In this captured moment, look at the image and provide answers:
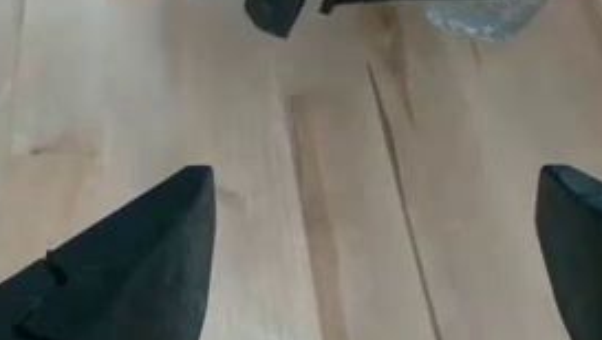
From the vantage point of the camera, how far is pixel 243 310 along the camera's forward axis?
299mm

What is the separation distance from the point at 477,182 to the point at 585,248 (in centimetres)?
23.4

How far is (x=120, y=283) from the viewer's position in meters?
0.071

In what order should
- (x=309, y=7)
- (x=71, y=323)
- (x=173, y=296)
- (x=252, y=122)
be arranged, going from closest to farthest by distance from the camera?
(x=71, y=323) < (x=173, y=296) < (x=252, y=122) < (x=309, y=7)

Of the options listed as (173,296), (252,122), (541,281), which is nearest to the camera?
(173,296)

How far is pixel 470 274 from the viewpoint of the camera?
0.301 meters

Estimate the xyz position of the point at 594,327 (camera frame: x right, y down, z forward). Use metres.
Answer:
(0.036, 0.019, 0.090)

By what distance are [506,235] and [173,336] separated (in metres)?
0.243

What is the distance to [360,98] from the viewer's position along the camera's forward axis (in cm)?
34.5

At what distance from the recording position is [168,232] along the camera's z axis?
8.3 cm

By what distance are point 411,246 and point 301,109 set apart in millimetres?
85

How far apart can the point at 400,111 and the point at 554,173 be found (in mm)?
241

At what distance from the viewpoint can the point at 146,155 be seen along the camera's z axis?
0.335m

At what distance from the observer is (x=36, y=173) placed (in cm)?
33.3

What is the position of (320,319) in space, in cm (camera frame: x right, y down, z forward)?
(0.8, 5.8, 29.5)

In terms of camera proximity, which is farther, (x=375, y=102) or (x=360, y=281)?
(x=375, y=102)

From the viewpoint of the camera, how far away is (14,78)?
0.360 m

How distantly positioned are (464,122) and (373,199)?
5.9 cm

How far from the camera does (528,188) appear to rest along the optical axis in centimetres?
31.8

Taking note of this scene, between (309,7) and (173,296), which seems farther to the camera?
(309,7)

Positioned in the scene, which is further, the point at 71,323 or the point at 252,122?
the point at 252,122

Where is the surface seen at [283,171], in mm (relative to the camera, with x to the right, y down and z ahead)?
(-8, 0, 328)

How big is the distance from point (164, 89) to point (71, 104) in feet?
0.148
